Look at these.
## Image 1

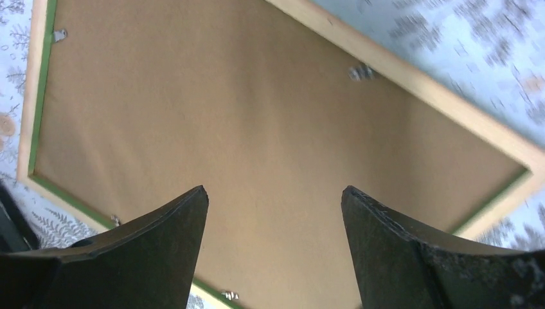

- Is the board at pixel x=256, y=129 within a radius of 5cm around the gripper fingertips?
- no
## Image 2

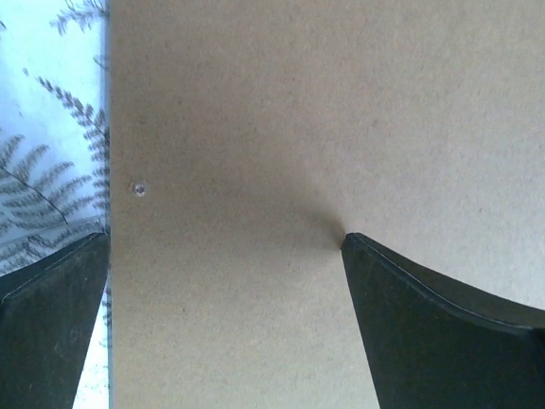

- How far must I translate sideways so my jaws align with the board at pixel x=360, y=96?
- right 5.1cm
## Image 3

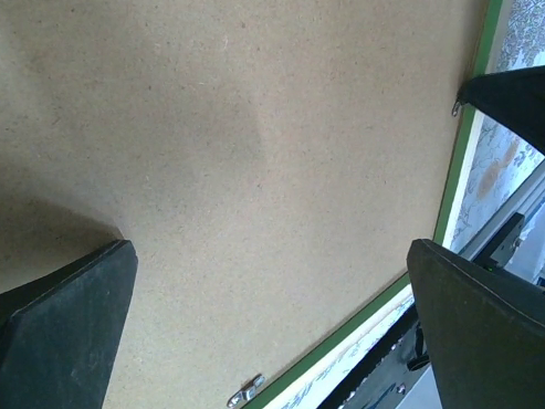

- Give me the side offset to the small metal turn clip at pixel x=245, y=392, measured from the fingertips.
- left 1.5cm
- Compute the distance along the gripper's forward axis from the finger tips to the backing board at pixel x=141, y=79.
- 2.1cm
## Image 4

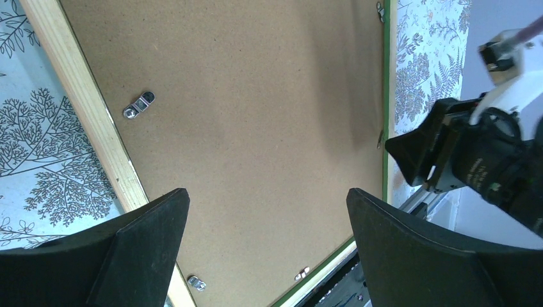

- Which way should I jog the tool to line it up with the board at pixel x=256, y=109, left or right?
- left
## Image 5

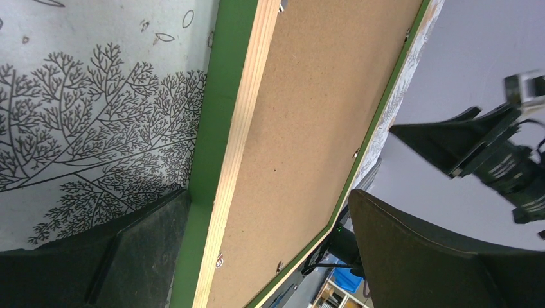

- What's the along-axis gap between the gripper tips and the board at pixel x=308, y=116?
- 8.6cm
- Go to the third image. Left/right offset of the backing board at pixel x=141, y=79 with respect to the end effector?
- left 3.5cm
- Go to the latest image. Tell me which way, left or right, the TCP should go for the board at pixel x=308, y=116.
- right
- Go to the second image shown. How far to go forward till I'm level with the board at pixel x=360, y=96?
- 4.6cm
